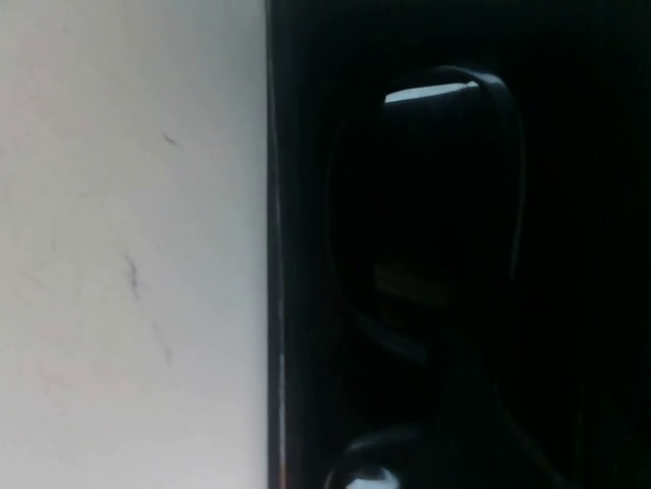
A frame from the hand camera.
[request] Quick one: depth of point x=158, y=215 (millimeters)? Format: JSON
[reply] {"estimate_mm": 149}
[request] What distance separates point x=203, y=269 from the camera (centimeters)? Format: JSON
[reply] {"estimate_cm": 15.1}
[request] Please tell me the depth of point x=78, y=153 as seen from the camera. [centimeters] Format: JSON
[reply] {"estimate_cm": 14.6}
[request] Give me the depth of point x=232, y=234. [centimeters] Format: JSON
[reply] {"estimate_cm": 15.0}
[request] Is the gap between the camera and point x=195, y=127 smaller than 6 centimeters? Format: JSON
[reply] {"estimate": false}
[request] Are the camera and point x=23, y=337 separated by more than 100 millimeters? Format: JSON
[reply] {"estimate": true}
